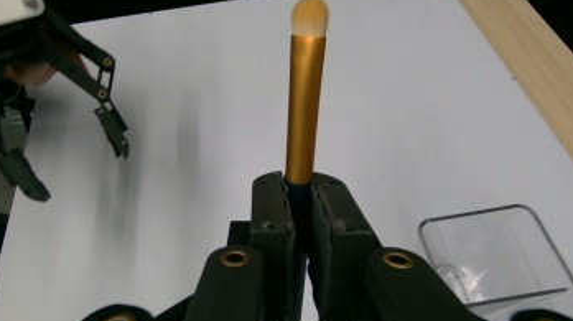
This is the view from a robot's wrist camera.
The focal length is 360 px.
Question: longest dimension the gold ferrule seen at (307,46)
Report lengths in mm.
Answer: 37

